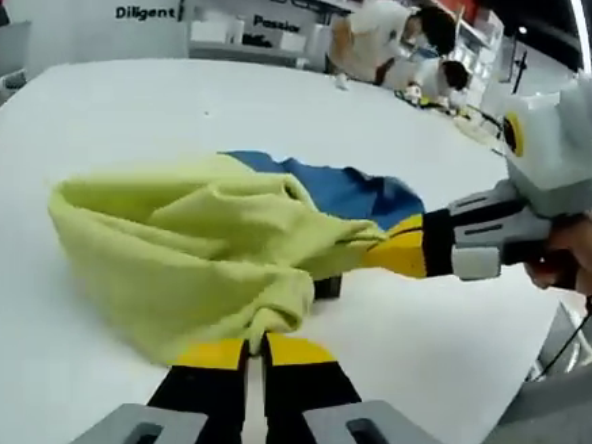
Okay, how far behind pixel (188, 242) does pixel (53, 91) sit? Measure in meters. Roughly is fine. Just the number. 0.28
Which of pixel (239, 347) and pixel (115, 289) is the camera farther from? pixel (115, 289)
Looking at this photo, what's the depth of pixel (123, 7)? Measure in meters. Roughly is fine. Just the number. 1.58
